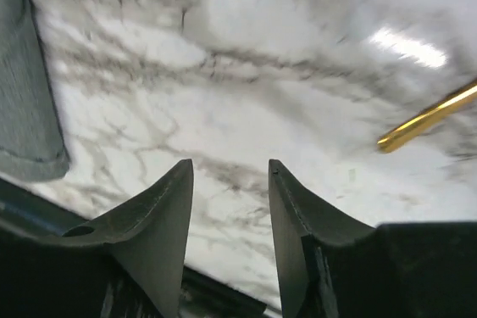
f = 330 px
1. Tell me whether the jaws would still fall short of the grey cloth at (14, 123) once pushed 20 cm along their axis. Yes or no?
no
2. The gripper must shift which way to line up with the grey cloth at (14, 123), left or right?
left
